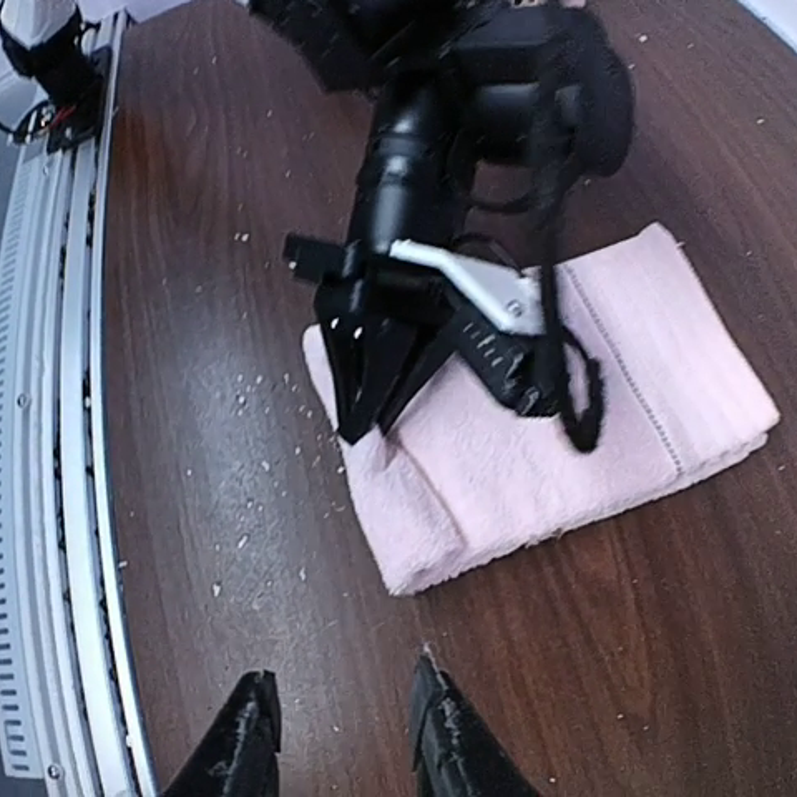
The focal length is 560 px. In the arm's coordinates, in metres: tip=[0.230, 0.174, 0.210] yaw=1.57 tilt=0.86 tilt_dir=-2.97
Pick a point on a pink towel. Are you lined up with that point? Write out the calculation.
Pink towel: at (470, 482)
Going straight down, the gripper lands at: (423, 654)
Error right in the image ≈ 0.030 m
Error up in the image ≈ 0.086 m
Image right, in the arm's axes = (cos(yaw), sin(yaw)) = (cos(1.57), sin(1.57)) = (0.001, 1.000)
Image up, in the arm's axes = (-sin(yaw), cos(yaw)) = (-1.000, 0.001)
Move = error right * image right + error up * image up = 0.030 * (0.001, 1.000) + 0.086 * (-1.000, 0.001) = (-0.086, 0.030) m
New position = tip + move = (0.230, 0.174) + (-0.086, 0.030) = (0.144, 0.204) m
Distance to move = sqrt((-0.086)^2 + 0.030^2) = 0.091 m
Lined up (within 0.02 m)? 0.091 >= 0.02, so no
